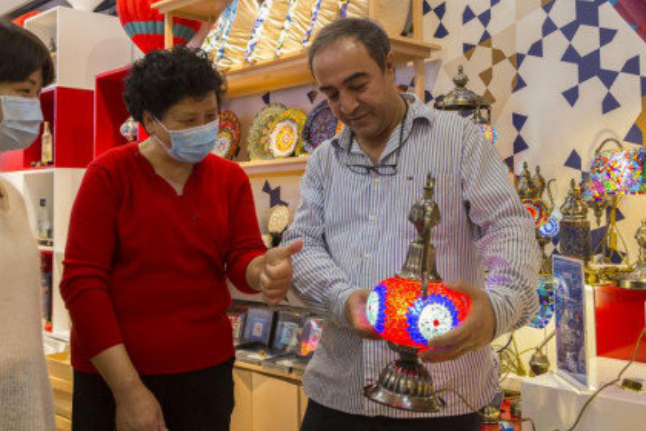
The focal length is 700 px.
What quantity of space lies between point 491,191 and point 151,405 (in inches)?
32.4

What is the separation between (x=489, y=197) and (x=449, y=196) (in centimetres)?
8

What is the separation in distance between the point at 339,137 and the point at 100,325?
0.65m

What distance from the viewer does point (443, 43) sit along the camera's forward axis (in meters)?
2.81

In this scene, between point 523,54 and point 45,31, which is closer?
point 523,54

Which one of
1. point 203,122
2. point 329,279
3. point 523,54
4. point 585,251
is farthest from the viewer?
point 523,54

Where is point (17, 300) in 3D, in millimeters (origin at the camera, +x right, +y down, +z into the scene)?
(-466, 129, 1090)

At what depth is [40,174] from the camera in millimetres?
4821

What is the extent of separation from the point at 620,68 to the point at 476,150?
1.20 metres

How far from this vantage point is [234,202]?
69.3 inches

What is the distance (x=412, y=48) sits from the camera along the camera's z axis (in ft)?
8.86

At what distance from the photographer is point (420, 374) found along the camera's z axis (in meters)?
0.98

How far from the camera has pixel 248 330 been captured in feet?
11.4

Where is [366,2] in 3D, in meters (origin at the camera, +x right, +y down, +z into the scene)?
(0.17, -0.82, 2.63)

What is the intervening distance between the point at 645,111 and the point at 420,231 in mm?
1656

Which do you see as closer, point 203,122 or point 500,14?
point 203,122

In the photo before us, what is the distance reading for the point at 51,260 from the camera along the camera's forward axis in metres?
4.66

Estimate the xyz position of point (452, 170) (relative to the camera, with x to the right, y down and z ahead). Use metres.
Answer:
(0.26, -0.09, 1.38)

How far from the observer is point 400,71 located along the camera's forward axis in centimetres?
295

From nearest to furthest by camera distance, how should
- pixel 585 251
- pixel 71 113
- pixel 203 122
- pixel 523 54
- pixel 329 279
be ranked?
pixel 329 279 → pixel 203 122 → pixel 585 251 → pixel 523 54 → pixel 71 113

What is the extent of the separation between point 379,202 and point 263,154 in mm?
2129

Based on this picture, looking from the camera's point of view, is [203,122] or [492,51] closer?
[203,122]

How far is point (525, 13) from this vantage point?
2532mm
